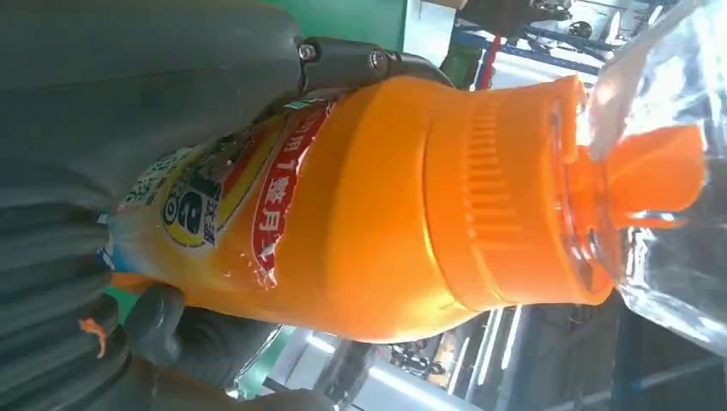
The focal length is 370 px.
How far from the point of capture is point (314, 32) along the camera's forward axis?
0.540 metres

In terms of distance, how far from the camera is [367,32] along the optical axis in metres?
0.714

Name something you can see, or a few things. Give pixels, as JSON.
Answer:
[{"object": "bottle", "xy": [386, 197]}]
